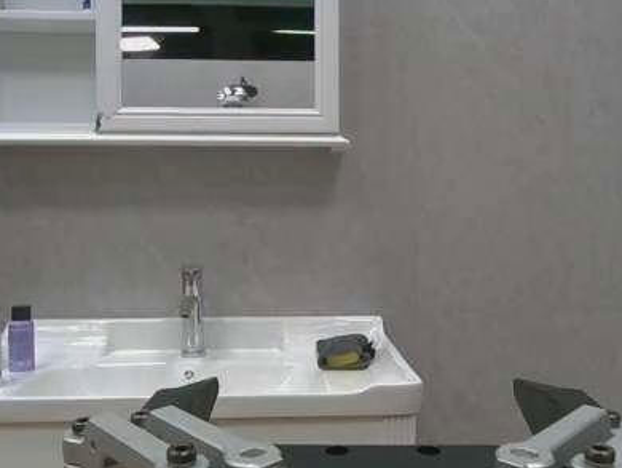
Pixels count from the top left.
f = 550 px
1. depth of the point at [62, 393]
Use m.
Around 1.05m.
2. i need the depth for the point at [220, 248]
Use m.
About 1.23m from the camera.
3. Does the point at [393, 8] sit beyond the 2m mark from the camera? Answer yes or no.
no
4. The point at [552, 350] closer than 0.76m to the lens? Answer yes or no.
no
5. What's the camera depth reading for the point at [428, 388]? Use m.
The depth is 1.25m.
